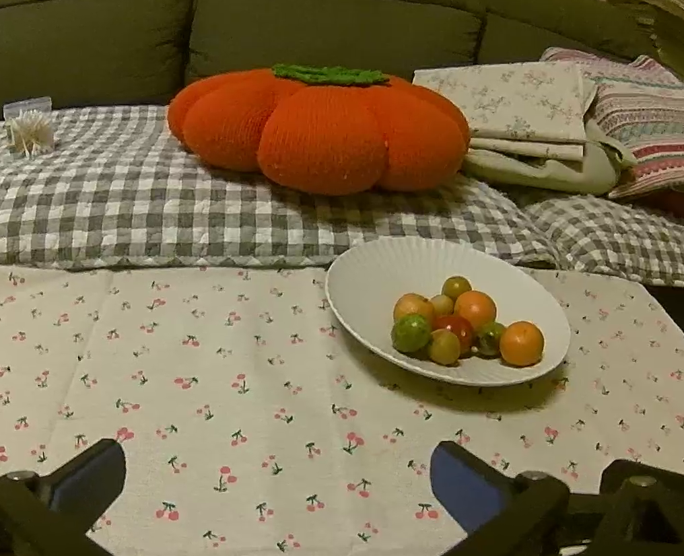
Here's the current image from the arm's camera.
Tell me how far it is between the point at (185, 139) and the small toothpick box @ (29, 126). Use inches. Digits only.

10.1

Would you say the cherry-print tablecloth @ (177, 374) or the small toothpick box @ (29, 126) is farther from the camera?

small toothpick box

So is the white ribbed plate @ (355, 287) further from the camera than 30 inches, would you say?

No.

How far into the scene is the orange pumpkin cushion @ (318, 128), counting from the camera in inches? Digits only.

18.6

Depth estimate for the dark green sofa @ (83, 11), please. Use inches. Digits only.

31.9

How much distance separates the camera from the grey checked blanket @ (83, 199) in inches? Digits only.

18.2

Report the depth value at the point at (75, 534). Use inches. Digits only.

2.5

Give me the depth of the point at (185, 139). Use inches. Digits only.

20.3

